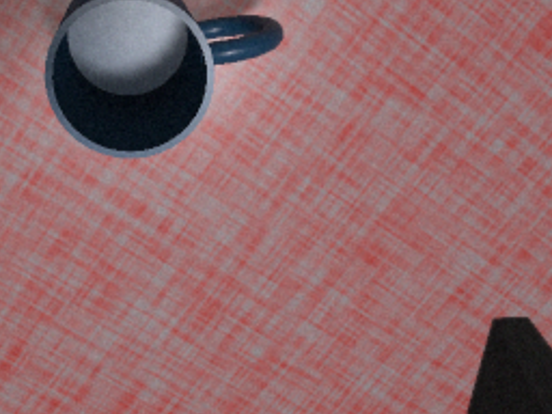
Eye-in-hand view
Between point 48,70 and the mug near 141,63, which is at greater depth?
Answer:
the mug near 141,63
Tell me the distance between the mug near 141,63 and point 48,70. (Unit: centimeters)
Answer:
10.4 centimeters
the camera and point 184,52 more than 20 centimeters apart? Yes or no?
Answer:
yes
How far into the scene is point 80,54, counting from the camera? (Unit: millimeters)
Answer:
377 millimeters
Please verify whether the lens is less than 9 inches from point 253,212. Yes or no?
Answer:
no
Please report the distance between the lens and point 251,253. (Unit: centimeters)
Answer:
44.4 centimeters
